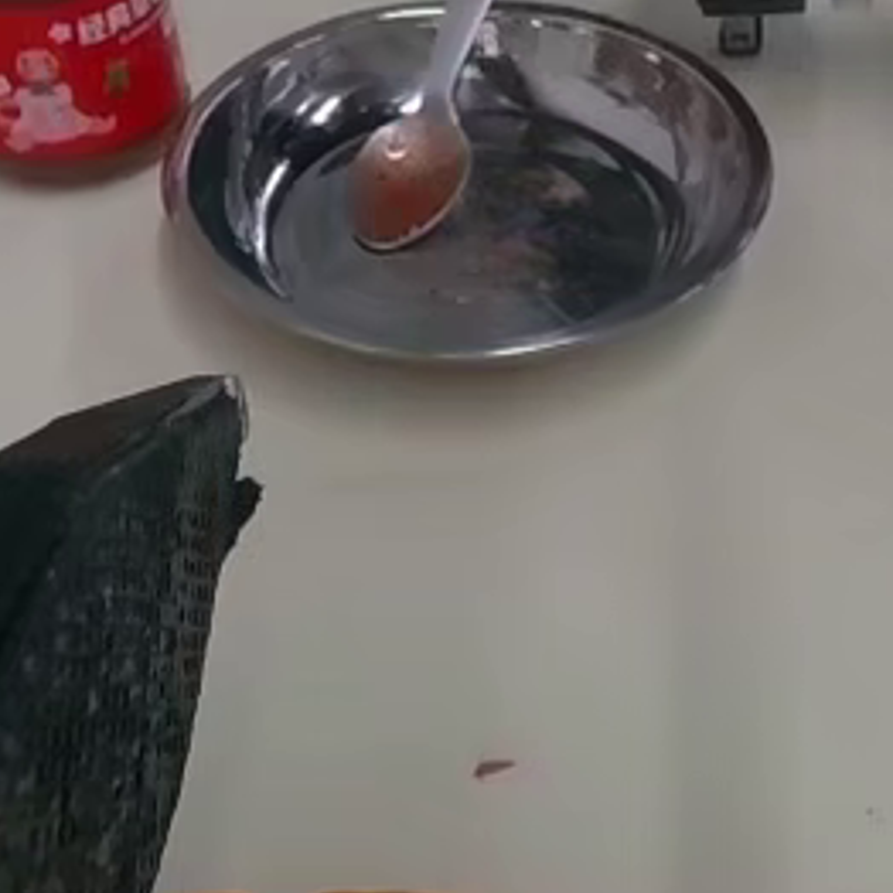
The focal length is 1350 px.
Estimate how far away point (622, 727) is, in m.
0.230
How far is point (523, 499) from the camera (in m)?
0.268
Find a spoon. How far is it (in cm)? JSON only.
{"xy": [414, 161], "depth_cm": 33.3}
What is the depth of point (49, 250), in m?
0.323
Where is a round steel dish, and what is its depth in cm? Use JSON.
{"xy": [611, 202], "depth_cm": 33.4}
